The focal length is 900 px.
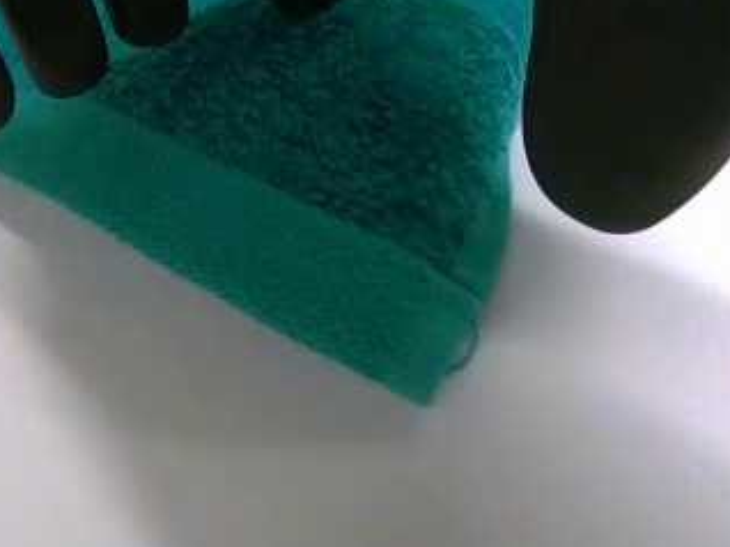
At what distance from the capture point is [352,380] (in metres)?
0.174

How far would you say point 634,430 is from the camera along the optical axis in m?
0.162

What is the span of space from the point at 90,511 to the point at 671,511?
0.099 m

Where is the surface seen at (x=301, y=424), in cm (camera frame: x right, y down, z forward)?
(-1.2, 2.8, 17.0)

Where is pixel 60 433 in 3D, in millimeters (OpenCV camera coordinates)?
(-60, 32, 175)

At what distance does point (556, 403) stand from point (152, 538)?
2.96 inches

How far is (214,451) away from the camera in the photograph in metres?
0.170

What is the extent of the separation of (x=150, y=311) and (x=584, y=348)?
0.284 feet

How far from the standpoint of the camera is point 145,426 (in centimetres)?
17.4

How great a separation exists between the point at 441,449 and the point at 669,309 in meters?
0.049

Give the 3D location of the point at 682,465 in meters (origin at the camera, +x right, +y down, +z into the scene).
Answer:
(0.050, 0.030, 0.156)

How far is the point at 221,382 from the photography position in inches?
7.00

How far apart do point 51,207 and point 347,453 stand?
9.7 centimetres

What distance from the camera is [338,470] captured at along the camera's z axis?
0.540ft

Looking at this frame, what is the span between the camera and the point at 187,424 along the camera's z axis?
0.570ft

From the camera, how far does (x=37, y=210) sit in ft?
0.689

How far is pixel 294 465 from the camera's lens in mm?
166
